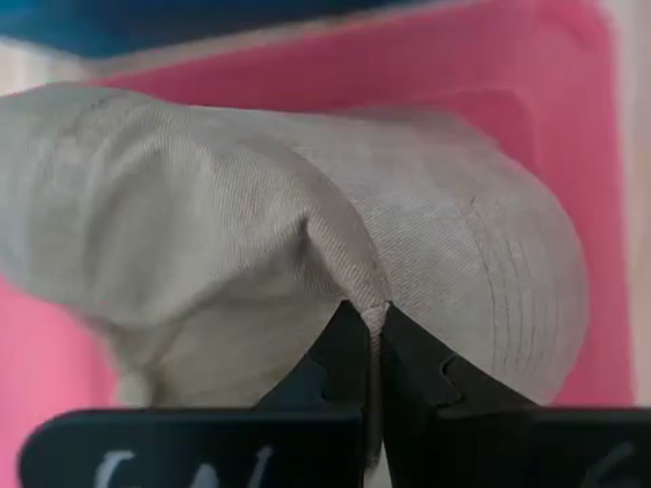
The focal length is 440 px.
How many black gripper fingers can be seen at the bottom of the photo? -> Two
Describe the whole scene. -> A black two-fingered gripper is pinching a fold of beige fabric that looks like a cap with a stitched brim. The fabric lies over a bright pink, tray-like surface with a rounded corner. Part of a blurry blue object shows at the top left, and a pale surface is visible around the edges.
Work out whether pixel [560, 265] or the tan hat at [297, 232] is the more distant one. Tell me briefly. -> It's pixel [560, 265].
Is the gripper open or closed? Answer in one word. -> Closed
